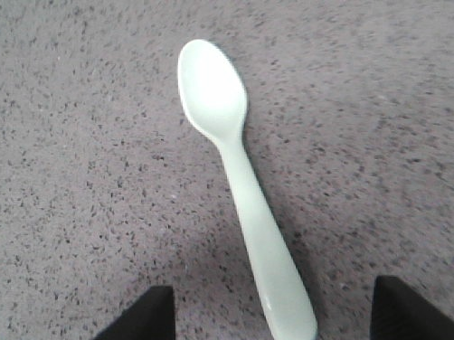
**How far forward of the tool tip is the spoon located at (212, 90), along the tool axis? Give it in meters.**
0.135 meters more.

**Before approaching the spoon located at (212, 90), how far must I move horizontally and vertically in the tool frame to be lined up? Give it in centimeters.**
Move 2.8 centimeters left and 3.9 centimeters up.

